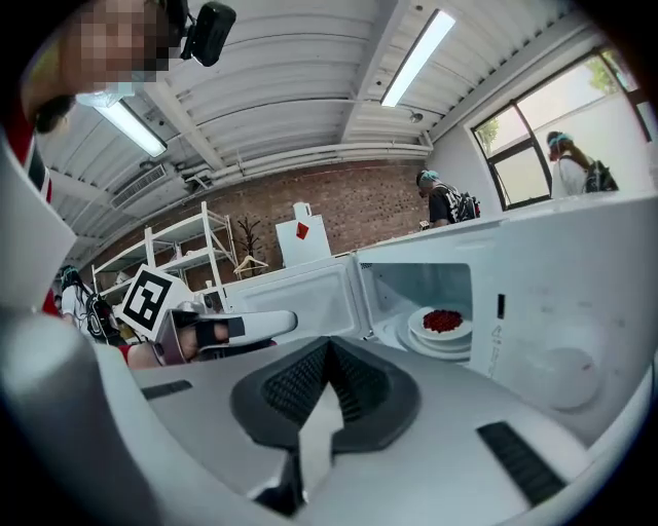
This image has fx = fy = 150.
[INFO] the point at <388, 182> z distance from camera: 245.7 centimetres
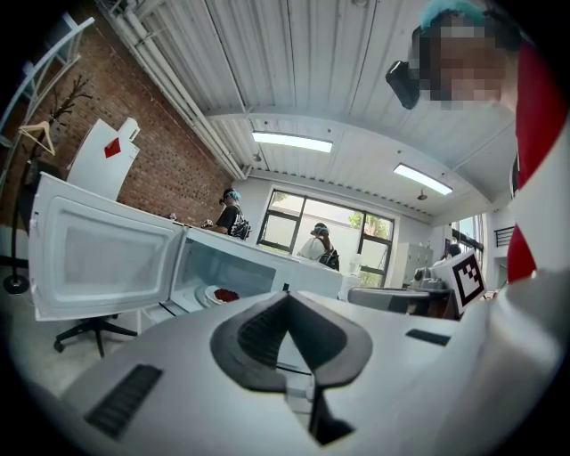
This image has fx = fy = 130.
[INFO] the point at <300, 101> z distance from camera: 129.1 centimetres
